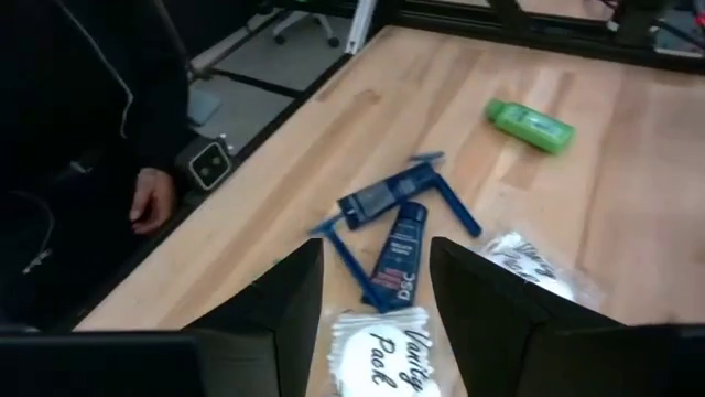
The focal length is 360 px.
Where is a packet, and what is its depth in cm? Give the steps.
Location: (380, 367)
Endpoints: (328, 361), (429, 351)
Size in the image = sqrt((429 - 328)^2 + (361 - 351)^2) = 101 px
Physical size ≈ 7.6 cm
Distance from the camera = focal length * physical size / size in the image = 360 * 7.6 / 101 = 27.1 cm
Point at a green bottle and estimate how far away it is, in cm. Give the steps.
Location: (534, 127)
Endpoints: (485, 106), (569, 143)
Size in the image = sqrt((569 - 485)^2 + (143 - 106)^2) = 92 px
Physical size ≈ 10.4 cm
Distance from the camera = focal length * physical size / size in the image = 360 * 10.4 / 92 = 40.7 cm
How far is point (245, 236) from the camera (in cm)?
37.9
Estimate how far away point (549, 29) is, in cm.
53.3
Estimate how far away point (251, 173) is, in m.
0.44
